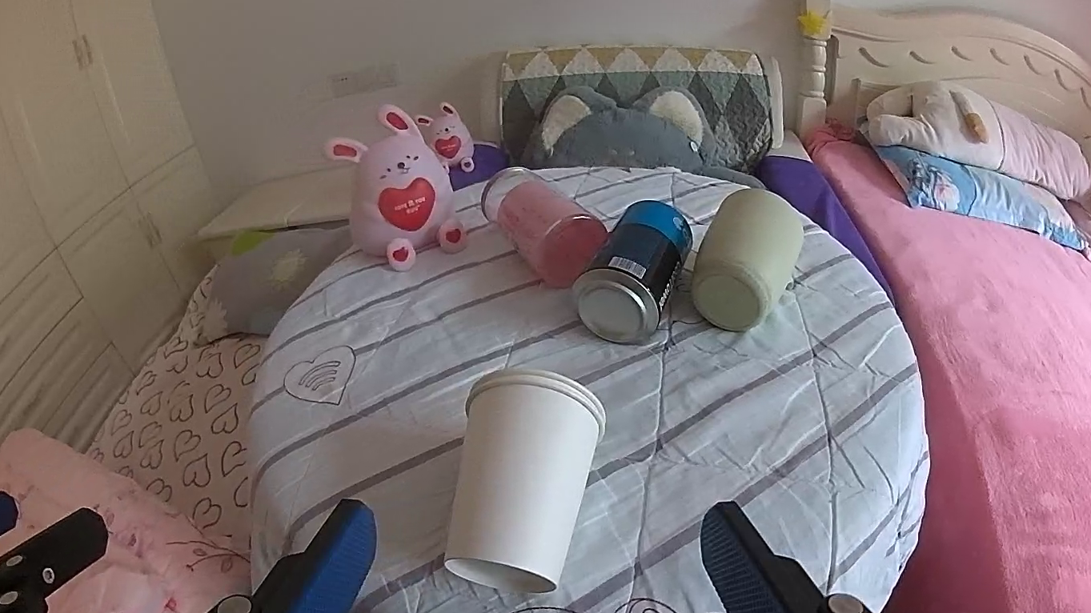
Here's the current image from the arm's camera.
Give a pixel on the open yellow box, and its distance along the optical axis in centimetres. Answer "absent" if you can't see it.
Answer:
absent
